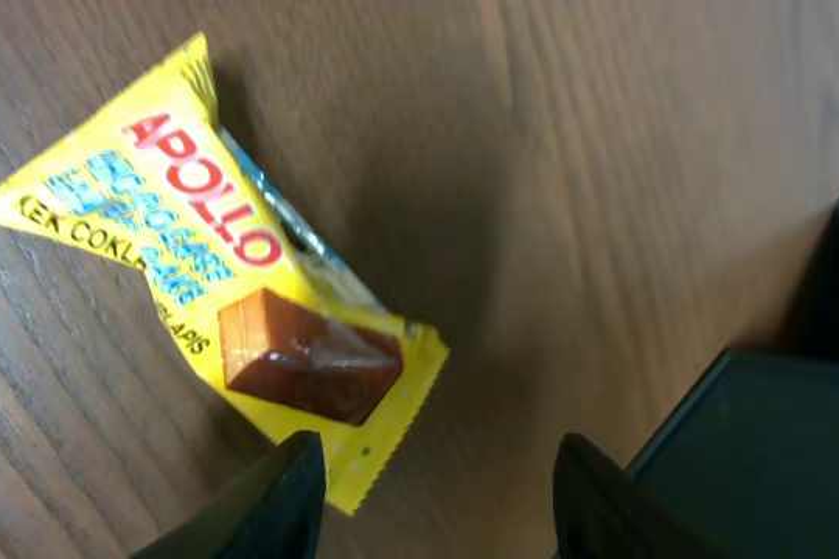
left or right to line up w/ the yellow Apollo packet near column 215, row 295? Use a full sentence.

To bring the tool in line with the yellow Apollo packet near column 215, row 295, nudge it left.

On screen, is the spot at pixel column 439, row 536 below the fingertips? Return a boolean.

True.

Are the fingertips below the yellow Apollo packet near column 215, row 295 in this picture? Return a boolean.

True.

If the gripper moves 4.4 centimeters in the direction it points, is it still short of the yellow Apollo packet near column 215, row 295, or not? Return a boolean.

False

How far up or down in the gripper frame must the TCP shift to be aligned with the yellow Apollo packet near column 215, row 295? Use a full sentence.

Viewed through the wrist-mounted camera, the yellow Apollo packet near column 215, row 295 is displaced vertically from the gripper's boresight by 2.1 centimeters up.

